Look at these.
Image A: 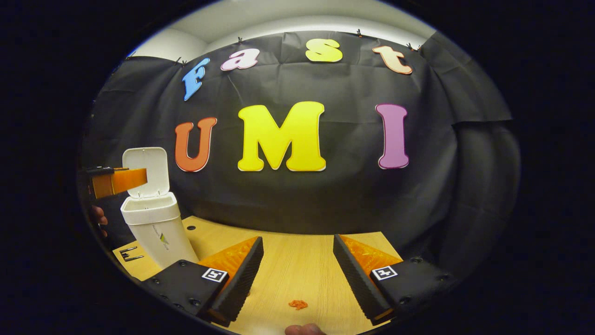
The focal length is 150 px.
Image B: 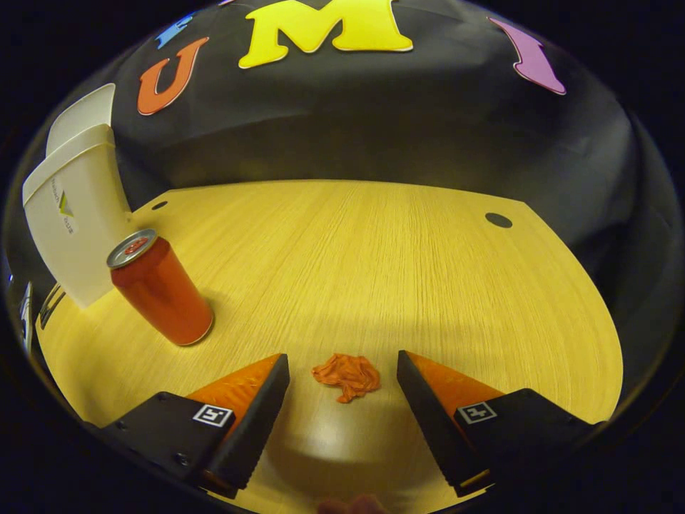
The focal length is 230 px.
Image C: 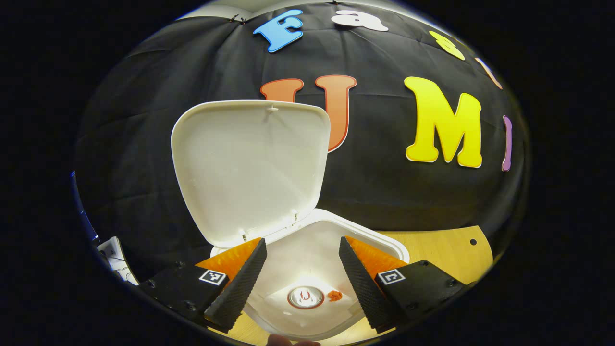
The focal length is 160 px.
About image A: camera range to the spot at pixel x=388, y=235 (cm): 61.8
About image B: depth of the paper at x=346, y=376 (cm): 15.8
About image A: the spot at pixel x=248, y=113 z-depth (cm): 58.2
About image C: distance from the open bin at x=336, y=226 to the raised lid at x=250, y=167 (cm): 16.6
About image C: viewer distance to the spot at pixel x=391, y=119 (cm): 35.2
